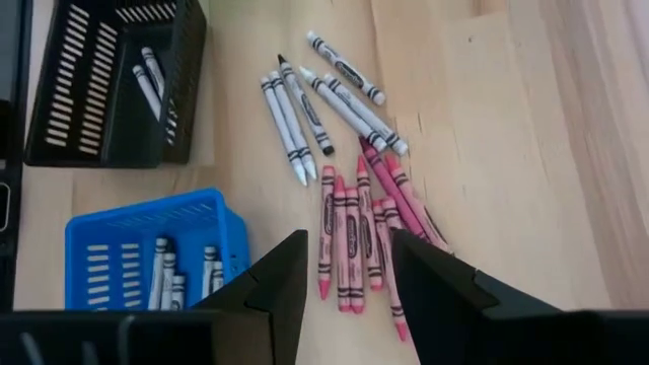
Prompt: The magenta crayon at x=357, y=294: still ahead of the fingertips after they advance 5.2 cm in the direction they face?
(A) Yes
(B) No
Response: A

Prompt: my fingertips and the stray pink crayon at x=368, y=227, less than 7.1 cm apart?
(A) Yes
(B) No
Response: B

Prompt: To point the jaws dead-on at the magenta crayon at x=357, y=294, how much should they move horizontally and vertically in the gripper frame?
(A) right: 1 cm, down: 9 cm
(B) right: 1 cm, up: 9 cm
Response: A

